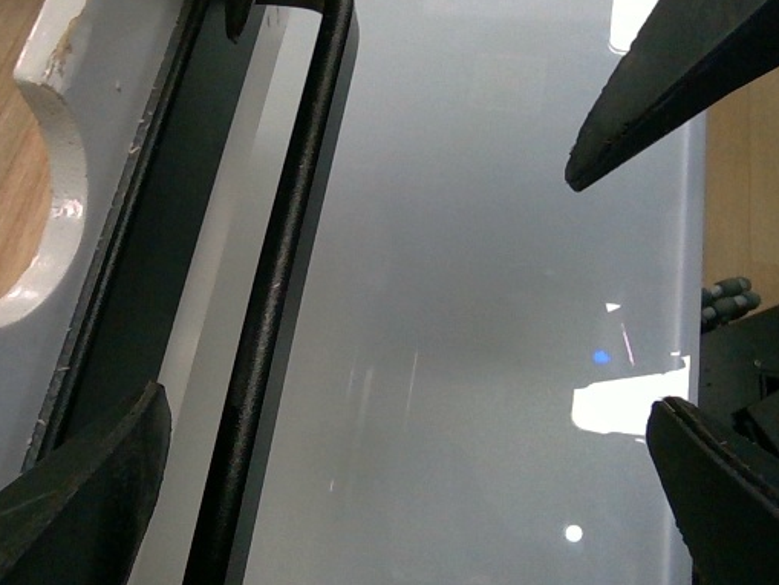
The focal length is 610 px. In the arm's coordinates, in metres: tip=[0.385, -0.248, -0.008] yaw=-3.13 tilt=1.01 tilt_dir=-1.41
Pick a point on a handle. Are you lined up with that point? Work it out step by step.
Handle: pixel (274, 319)
Spot straight below the gripper: (457, 518)
Gap right in the image: about -0.022 m
Gap up in the image: about 0.016 m
Image right, in the arm's axes = (cos(yaw), sin(yaw)) = (cos(-3.13), sin(-3.13)) = (-1.000, -0.012)
Image up, in the arm's axes = (-sin(yaw), cos(yaw)) = (0.012, -1.000)
Move = gap right * image right + gap up * image up = -0.022 * (-1.000, -0.012) + 0.016 * (0.012, -1.000) = (0.022, -0.016) m
Target = tip + move = (0.385, -0.248) + (0.022, -0.016) = (0.407, -0.264) m
Distance to move = sqrt(0.022^2 + (-0.016)^2) = 0.027 m
Lined up (within 0.02 m)? 0.027 >= 0.02, so no
